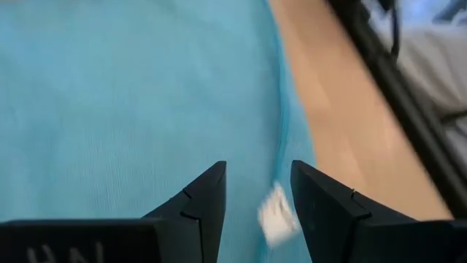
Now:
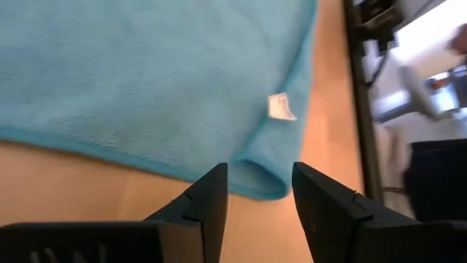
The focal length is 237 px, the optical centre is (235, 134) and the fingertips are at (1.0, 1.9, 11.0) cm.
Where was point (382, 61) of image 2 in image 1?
[394, 15]
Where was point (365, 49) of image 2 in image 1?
[365, 7]
